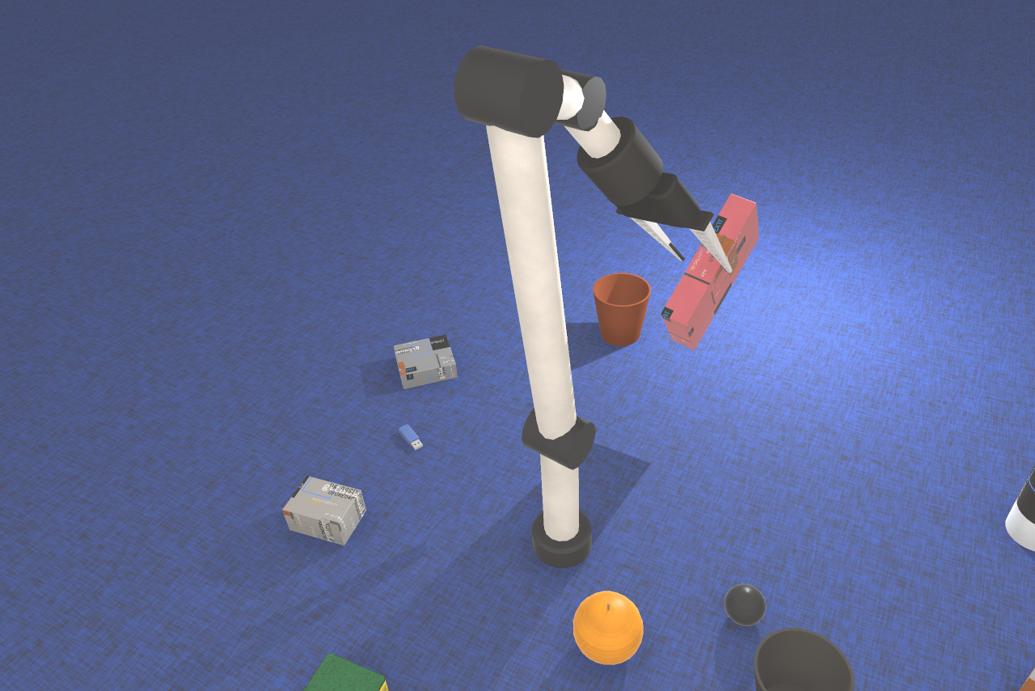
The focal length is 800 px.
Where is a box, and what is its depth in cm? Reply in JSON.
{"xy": [324, 510], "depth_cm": 96.7}
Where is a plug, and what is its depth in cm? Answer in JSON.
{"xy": [410, 436], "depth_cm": 110.0}
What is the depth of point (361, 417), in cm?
114.6
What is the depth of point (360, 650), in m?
0.87
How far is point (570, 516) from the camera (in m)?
0.90
